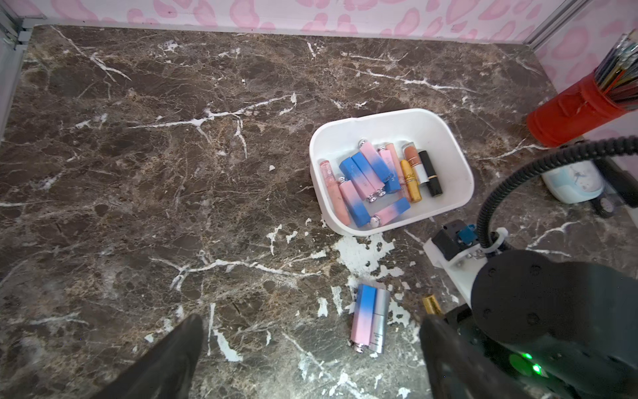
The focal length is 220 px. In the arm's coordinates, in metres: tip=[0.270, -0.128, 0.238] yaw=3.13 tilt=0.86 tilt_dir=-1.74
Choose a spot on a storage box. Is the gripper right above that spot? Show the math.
Storage box: at (380, 115)
Spot straight below the gripper: (281, 303)
Gap right in the image ≈ 0.140 m
Gap up in the image ≈ 0.257 m
Image right, in the arm's axes = (cos(yaw), sin(yaw)) = (cos(3.13), sin(3.13)) = (-1.000, 0.012)
Image up, in the arm's axes = (-sin(yaw), cos(yaw)) = (-0.012, -1.000)
Move = gap right * image right + gap up * image up = 0.140 * (-1.000, 0.012) + 0.257 * (-0.012, -1.000) = (-0.143, -0.255) m
Goal = tip + move = (0.270, -0.128) + (-0.143, -0.255) = (0.127, -0.383) m
Distance to move = sqrt((-0.143)^2 + (-0.255)^2) = 0.292 m
Lined up (within 0.02 m)? 0.292 >= 0.02, so no
